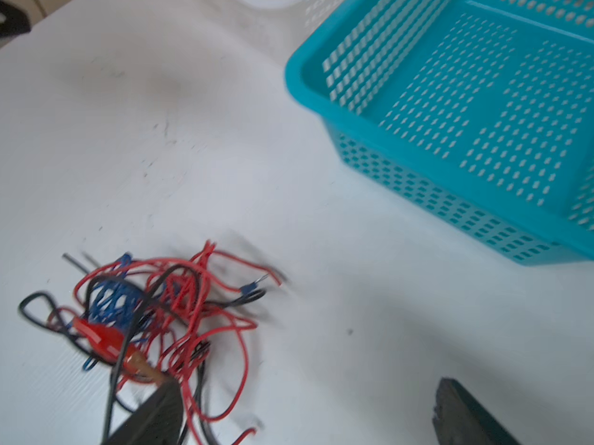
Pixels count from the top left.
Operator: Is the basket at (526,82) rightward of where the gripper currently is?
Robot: Yes
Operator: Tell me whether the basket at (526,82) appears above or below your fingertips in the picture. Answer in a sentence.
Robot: The basket at (526,82) appears above the fingertips in the picture.
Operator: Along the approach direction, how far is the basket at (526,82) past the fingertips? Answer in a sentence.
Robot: The forward distance from the fingertips along the gripper's pointing direction to the basket at (526,82) is 12.2 in.
